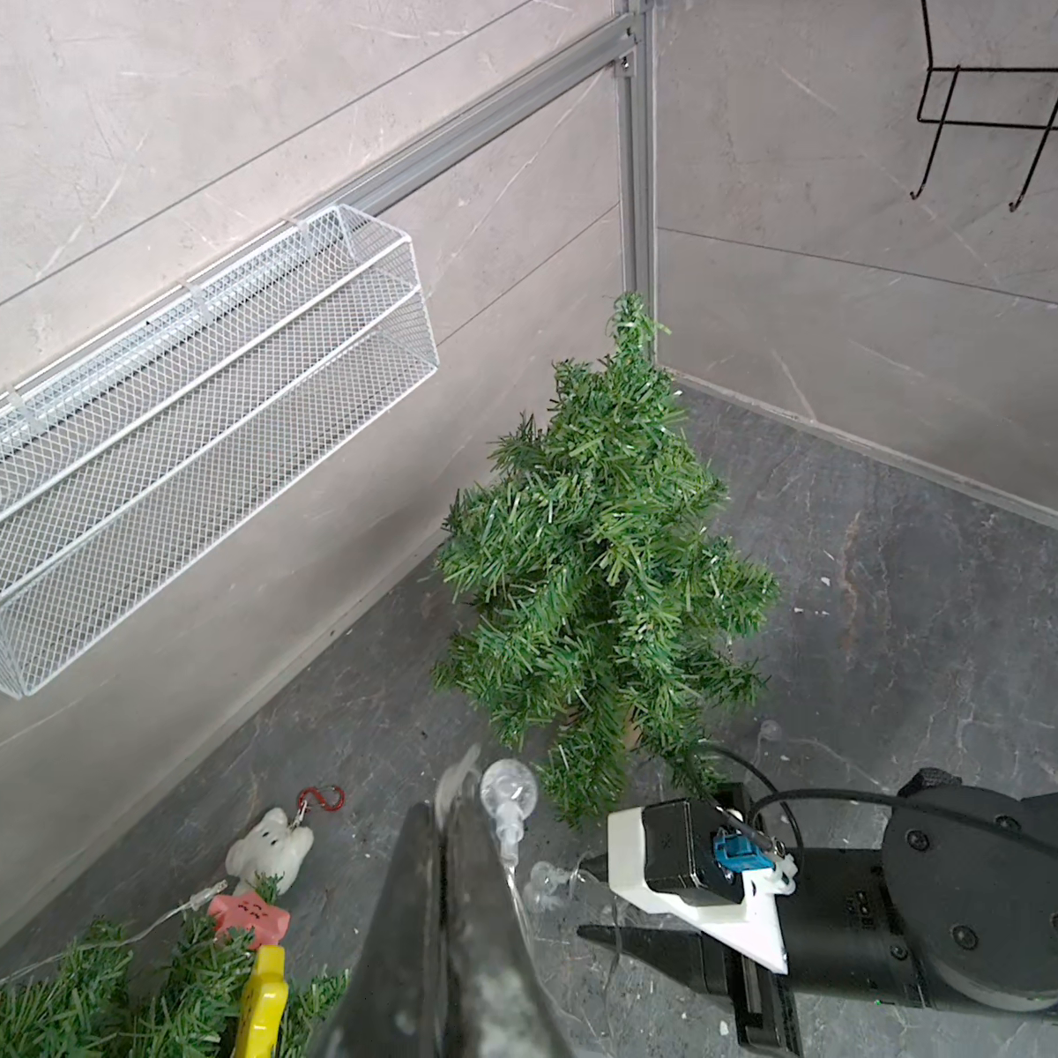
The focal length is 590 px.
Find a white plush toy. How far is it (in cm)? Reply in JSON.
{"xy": [273, 846], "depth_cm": 57.5}
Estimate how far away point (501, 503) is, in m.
0.378
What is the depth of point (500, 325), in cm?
76.1
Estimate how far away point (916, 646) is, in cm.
57.4
